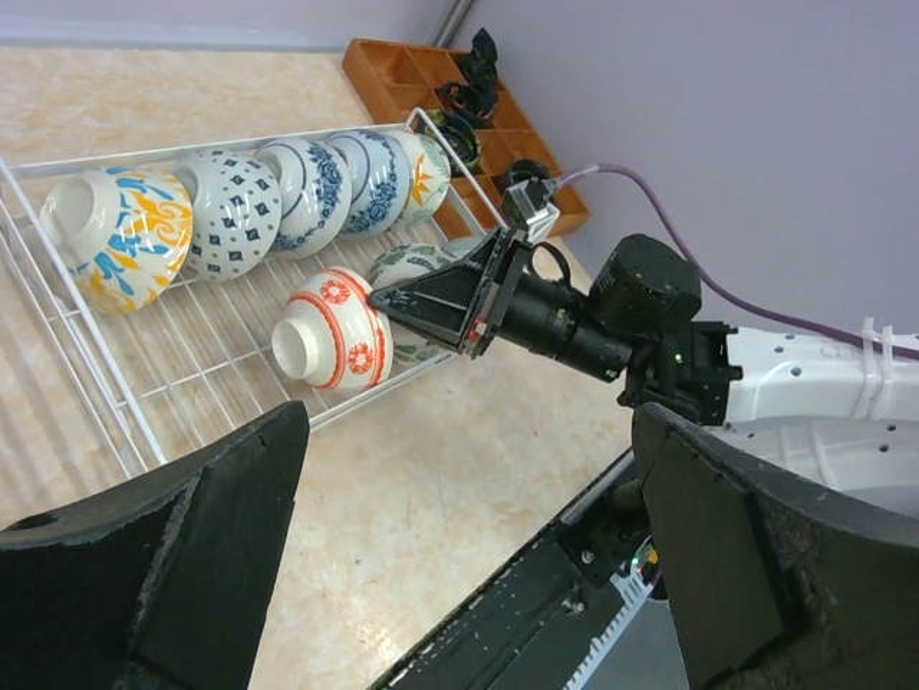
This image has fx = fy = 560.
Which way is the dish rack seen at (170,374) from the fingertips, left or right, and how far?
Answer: left 26.2 cm
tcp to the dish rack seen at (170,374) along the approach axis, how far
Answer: 21.1 cm
